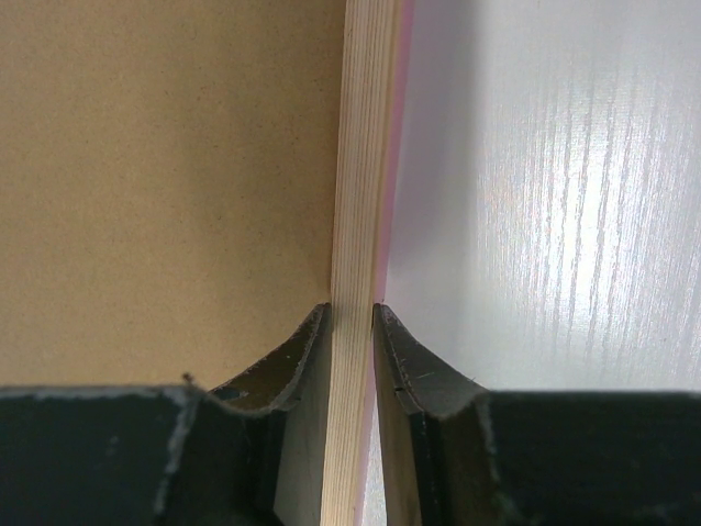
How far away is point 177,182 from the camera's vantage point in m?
0.166

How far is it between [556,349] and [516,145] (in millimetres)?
74

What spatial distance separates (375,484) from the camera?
0.192 m

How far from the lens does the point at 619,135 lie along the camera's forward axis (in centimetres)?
12.4

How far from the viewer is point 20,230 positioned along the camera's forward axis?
0.599ft

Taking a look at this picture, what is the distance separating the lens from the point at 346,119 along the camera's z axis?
0.473 feet

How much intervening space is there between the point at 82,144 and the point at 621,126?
189 millimetres

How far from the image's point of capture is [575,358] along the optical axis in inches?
5.95

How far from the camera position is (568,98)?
0.410 feet

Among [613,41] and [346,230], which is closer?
[613,41]

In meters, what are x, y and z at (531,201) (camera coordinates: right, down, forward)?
(0.058, -0.020, 0.138)

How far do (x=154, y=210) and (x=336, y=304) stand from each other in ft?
0.269

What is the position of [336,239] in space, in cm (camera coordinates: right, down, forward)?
(-0.5, -0.8, 15.8)

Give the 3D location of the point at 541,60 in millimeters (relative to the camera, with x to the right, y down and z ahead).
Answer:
(56, -59, 124)

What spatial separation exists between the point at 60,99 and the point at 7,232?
6.4 centimetres

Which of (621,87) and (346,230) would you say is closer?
(621,87)

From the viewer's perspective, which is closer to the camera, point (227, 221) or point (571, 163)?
point (571, 163)

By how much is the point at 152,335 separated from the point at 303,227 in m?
0.087

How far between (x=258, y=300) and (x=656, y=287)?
142 mm

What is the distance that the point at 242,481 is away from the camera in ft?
0.155

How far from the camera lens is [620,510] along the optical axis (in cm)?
2.8
